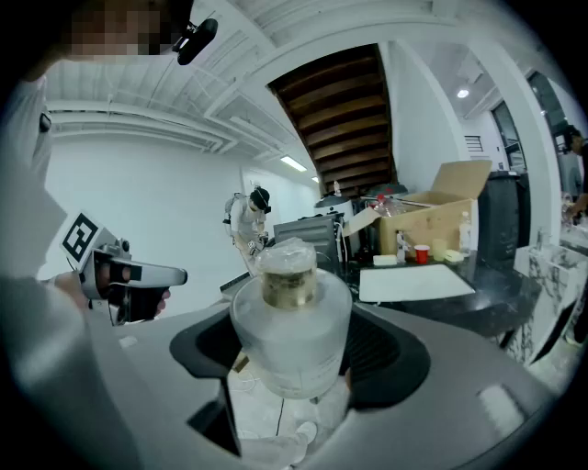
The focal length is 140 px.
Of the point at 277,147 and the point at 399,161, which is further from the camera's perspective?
the point at 277,147

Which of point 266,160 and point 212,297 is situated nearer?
point 212,297

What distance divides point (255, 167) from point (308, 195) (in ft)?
9.156

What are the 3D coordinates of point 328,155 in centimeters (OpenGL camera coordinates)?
(54.1, 123.7, -203.8)

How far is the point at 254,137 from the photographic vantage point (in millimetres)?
2009

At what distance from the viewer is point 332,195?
5.926 feet

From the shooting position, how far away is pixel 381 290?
0.449 metres

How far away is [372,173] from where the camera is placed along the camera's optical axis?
7.780ft

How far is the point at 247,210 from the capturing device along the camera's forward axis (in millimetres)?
1619

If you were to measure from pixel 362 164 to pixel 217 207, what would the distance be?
2.601 metres

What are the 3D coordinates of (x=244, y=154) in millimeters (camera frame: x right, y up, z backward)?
(-1045, 1625, -2593)

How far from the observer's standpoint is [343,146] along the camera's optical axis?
189.8cm

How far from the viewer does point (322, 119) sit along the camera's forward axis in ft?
4.998

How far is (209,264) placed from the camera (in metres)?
1.787

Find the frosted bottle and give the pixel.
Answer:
(292, 326)

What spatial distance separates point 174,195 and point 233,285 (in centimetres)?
159.6

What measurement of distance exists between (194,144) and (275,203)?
2141mm

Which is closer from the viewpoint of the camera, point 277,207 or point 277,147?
point 277,147
